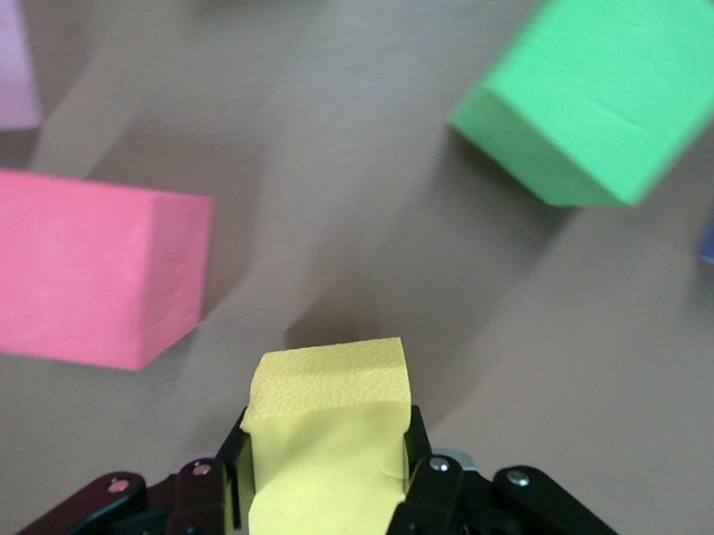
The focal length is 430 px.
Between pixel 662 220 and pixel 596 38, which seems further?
pixel 662 220

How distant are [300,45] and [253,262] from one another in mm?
98

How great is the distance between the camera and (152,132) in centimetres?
19.0

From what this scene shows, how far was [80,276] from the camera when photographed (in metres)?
0.140

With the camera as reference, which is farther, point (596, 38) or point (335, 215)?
point (335, 215)

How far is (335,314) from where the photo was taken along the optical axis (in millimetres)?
204

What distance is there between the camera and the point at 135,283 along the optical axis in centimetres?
14.0

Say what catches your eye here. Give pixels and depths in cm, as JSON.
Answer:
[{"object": "small matte yellow foam cube", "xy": [328, 430], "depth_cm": 13.4}]

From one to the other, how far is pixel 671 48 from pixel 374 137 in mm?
108

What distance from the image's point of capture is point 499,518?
0.102 m

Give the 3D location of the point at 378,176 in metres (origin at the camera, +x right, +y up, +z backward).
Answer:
(0.009, 0.042, -0.194)

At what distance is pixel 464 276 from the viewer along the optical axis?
20.1 centimetres

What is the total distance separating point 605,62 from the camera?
0.433ft

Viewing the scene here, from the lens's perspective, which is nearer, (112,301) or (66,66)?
(112,301)

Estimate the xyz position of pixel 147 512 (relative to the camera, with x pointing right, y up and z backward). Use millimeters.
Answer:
(-51, -59, -104)

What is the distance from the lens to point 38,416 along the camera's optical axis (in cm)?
20.7

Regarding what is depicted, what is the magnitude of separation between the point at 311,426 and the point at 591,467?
167 mm

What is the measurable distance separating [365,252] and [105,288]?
0.105 meters
